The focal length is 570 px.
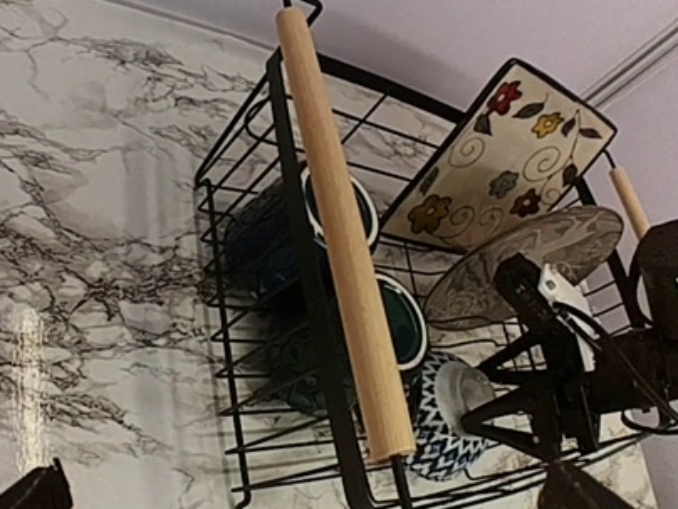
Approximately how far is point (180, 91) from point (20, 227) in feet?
0.712

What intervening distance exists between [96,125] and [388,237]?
0.289 meters

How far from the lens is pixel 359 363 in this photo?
227 millimetres

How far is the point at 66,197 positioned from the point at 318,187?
226 millimetres

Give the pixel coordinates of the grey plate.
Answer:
(485, 278)

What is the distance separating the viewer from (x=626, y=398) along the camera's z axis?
1.158 feet

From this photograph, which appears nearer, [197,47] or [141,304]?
[141,304]

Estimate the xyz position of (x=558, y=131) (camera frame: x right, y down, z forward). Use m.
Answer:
(0.221, -0.119, 0.530)

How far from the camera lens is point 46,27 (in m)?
0.431

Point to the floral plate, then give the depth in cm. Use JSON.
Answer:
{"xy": [505, 148], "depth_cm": 52.3}

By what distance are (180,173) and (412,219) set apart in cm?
22.5

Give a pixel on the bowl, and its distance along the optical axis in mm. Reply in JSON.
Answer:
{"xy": [442, 415], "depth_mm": 423}

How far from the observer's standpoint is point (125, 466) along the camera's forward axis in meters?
0.325

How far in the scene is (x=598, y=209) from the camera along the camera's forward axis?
471 mm

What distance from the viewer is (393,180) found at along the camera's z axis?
2.110 ft

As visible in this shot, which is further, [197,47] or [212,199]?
[197,47]

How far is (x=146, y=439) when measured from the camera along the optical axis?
0.342 meters

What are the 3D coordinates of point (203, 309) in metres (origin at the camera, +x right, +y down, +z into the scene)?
(-0.101, 0.042, 0.416)

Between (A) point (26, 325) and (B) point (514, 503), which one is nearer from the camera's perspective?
(A) point (26, 325)

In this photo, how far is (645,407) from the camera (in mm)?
348
